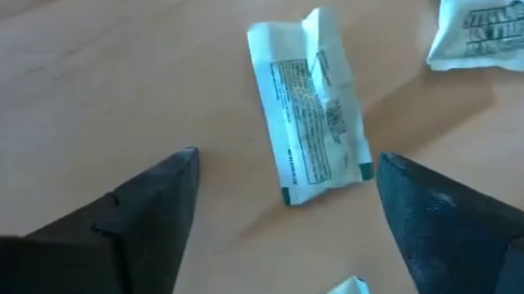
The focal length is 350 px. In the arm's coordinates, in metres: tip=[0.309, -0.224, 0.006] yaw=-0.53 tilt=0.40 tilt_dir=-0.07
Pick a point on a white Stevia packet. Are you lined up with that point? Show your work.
White Stevia packet: pixel (321, 152)
Where the gripper would land: (288, 165)
Error right in the image ~ 0.011 m
Error up in the image ~ 0.004 m
Image right, in the arm's axes = (cos(yaw), sin(yaw)) = (cos(-0.53), sin(-0.53)) = (0.863, -0.506)
Image up, in the arm's axes = (-sin(yaw), cos(yaw)) = (0.506, 0.863)
Move = error right * image right + error up * image up = 0.011 * (0.863, -0.506) + 0.004 * (0.506, 0.863) = (0.012, -0.002) m
Target = tip + move = (0.309, -0.224) + (0.012, -0.002) = (0.321, -0.226) m
Distance to move = sqrt(0.012**2 + (-0.002)**2) = 0.012 m
Lined up (within 0.02 m)? 0.012 < 0.02, so yes
